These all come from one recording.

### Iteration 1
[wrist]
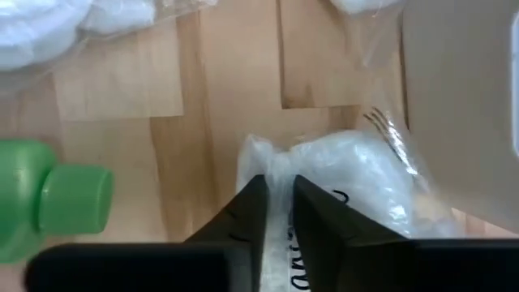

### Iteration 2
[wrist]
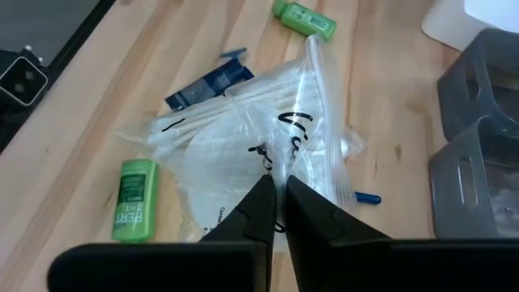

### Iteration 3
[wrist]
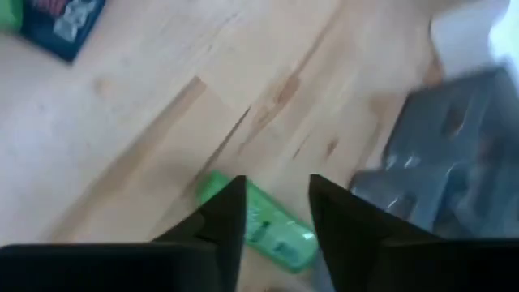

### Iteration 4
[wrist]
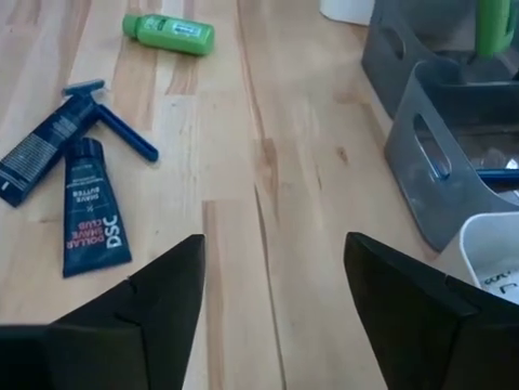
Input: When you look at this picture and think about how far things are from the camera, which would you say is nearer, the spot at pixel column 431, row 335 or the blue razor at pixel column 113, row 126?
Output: spot at pixel column 431, row 335
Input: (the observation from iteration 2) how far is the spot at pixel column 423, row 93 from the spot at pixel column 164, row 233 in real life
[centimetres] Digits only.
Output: 38.7
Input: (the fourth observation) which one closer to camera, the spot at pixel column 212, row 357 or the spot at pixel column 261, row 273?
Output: spot at pixel column 212, row 357
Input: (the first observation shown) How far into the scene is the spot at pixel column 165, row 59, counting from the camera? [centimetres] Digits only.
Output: 10.4
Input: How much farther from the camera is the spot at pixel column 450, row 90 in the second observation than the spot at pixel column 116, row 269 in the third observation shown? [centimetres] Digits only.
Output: 31.9
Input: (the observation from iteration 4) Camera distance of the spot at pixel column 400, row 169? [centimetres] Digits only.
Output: 30.1
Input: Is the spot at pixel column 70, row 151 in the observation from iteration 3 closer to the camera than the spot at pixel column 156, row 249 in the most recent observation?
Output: Yes
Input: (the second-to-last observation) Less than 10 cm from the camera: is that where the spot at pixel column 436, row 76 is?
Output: No
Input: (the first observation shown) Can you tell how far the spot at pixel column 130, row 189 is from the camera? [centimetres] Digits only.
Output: 10.4
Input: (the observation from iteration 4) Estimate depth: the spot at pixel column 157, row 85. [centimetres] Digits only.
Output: 35.6
